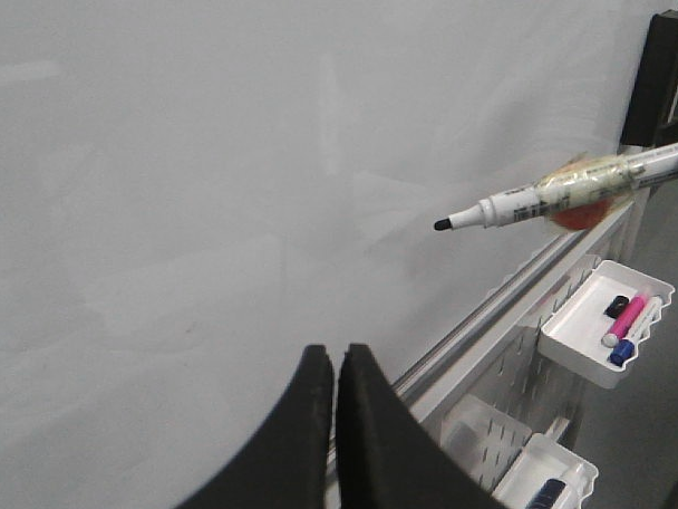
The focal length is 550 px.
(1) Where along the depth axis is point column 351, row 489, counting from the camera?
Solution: about 3.1 inches
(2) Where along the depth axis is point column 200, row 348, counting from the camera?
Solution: about 8.6 inches
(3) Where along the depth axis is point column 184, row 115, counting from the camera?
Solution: about 6.8 inches
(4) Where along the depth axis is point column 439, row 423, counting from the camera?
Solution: about 16.4 inches
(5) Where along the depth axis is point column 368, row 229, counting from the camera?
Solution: about 10.6 inches
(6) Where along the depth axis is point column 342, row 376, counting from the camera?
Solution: about 3.9 inches
